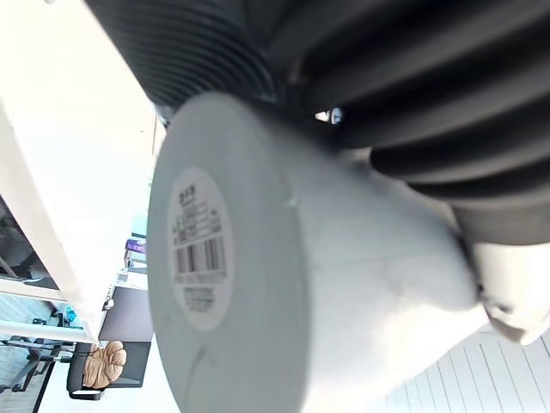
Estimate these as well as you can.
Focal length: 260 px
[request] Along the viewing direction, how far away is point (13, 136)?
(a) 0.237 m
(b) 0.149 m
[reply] a
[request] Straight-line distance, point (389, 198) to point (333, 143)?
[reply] 0.018 m.
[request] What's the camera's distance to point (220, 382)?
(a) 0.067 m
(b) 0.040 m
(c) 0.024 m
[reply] a
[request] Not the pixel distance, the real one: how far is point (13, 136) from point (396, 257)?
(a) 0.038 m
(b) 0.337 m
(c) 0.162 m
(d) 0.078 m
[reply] b
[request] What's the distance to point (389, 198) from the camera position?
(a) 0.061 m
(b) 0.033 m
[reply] a
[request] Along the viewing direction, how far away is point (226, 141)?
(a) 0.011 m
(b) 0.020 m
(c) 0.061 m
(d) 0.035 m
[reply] c
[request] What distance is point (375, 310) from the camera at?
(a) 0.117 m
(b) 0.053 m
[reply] b
